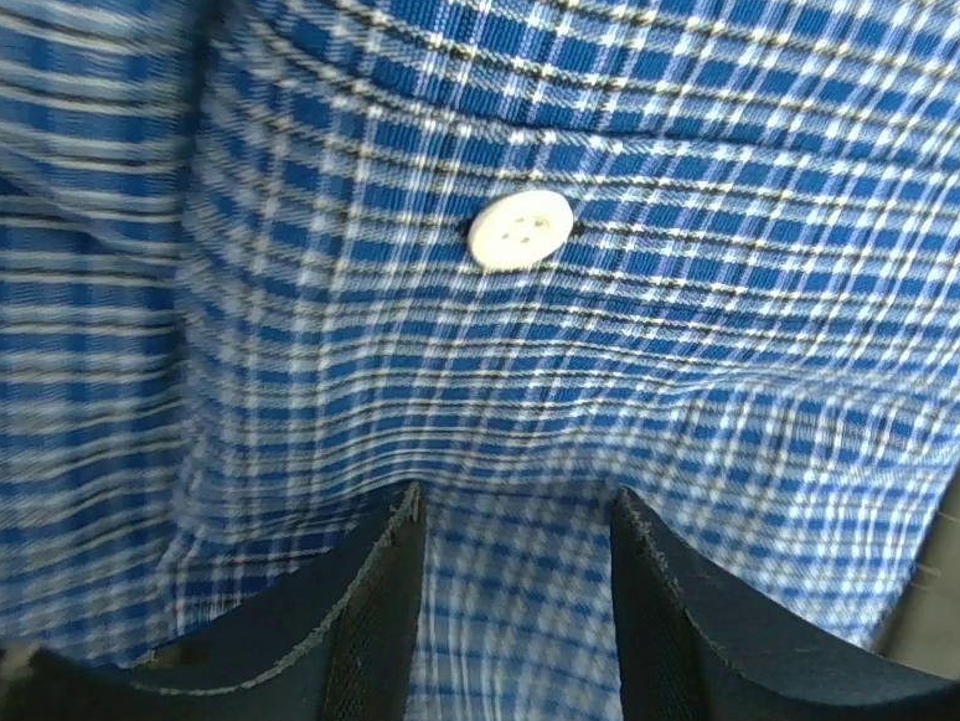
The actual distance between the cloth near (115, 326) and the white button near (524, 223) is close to 0.064 meters.
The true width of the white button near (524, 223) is 0.015 meters.
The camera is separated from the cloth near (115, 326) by 0.121 meters.
